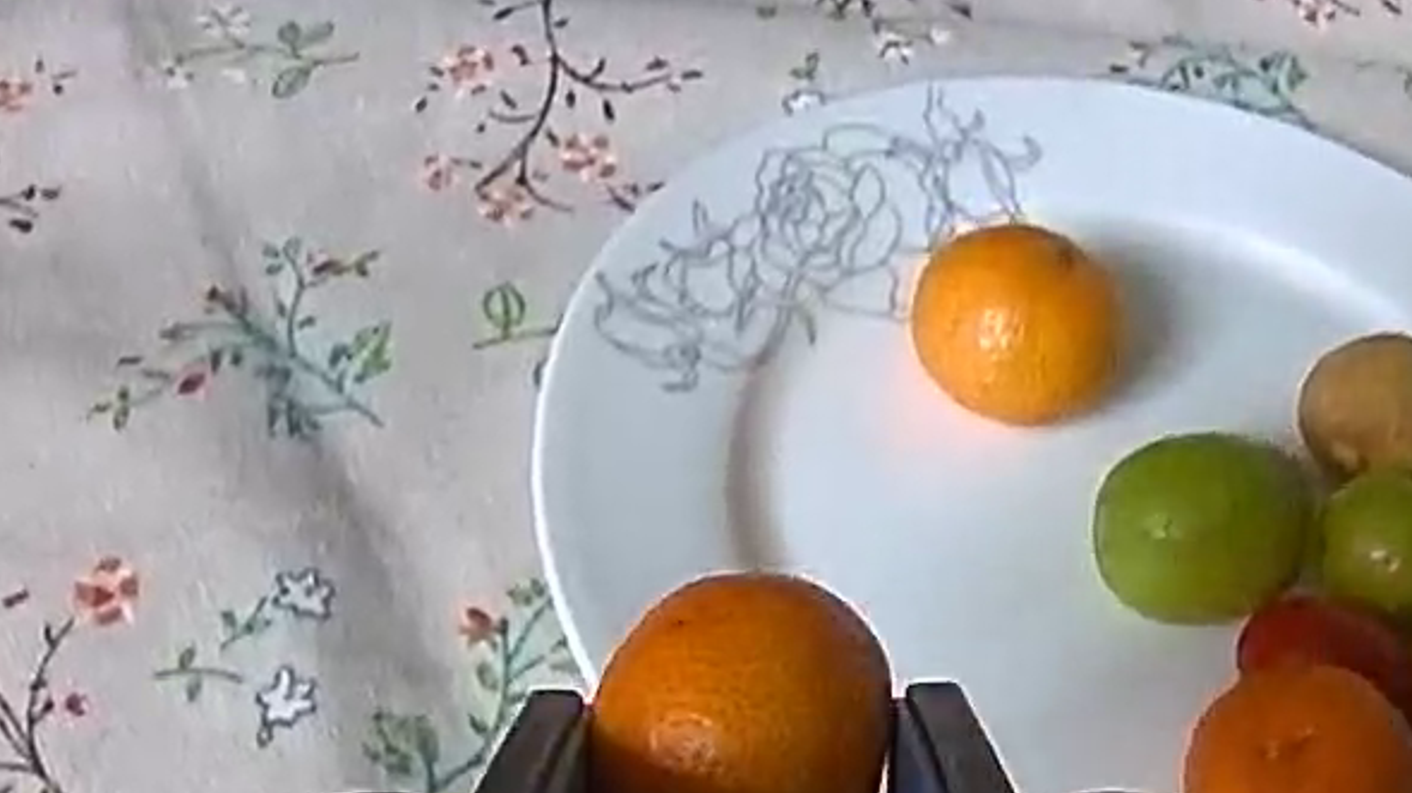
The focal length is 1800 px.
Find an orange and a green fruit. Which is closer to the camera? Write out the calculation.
Orange: at (749, 683), depth ≈ 14.1 cm
Green fruit: at (1202, 523), depth ≈ 25.0 cm
Comparison: 14.1 < 25.0
Closer: orange
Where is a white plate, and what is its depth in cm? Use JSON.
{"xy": [734, 403], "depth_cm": 28.0}
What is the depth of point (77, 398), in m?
0.272
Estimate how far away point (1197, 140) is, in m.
0.339
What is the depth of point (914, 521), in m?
0.274
